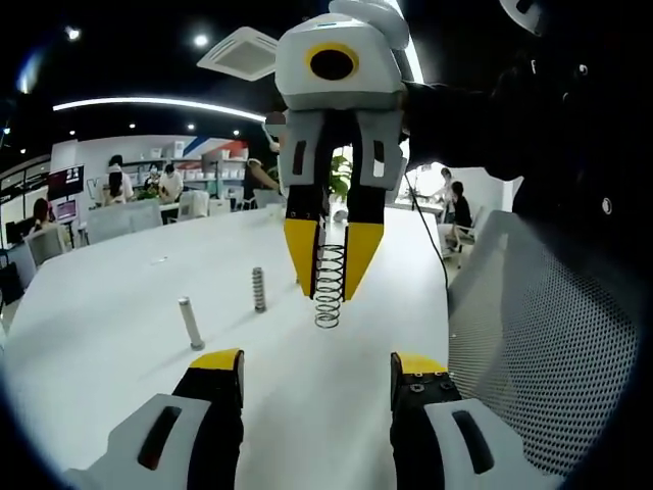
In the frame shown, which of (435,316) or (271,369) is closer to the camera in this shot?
(271,369)

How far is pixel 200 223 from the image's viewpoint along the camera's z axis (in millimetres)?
920

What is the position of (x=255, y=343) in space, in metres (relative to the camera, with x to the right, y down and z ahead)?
(-0.072, 0.095, 0.208)

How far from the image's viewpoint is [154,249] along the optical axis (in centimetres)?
50.4

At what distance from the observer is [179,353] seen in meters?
0.171

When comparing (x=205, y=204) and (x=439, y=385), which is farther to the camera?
(x=205, y=204)

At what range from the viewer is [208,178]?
155.77 inches

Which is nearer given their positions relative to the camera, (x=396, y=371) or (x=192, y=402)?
(x=192, y=402)

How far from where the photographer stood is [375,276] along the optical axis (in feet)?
1.322

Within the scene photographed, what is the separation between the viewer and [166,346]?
0.175 meters

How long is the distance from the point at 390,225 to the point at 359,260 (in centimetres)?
95.1

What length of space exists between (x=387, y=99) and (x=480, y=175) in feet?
15.895

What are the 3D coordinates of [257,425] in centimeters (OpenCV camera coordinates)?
(-4.8, 12.4, 11.5)

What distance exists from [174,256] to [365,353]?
0.505 m

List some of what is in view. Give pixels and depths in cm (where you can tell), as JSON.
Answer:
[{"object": "pin", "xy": [192, 323], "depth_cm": 17.4}, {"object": "mesh chair", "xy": [541, 337]}, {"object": "spring", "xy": [328, 305]}]

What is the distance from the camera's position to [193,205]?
8.173ft

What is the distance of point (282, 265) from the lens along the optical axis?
1.429ft

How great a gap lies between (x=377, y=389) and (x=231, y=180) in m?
5.211
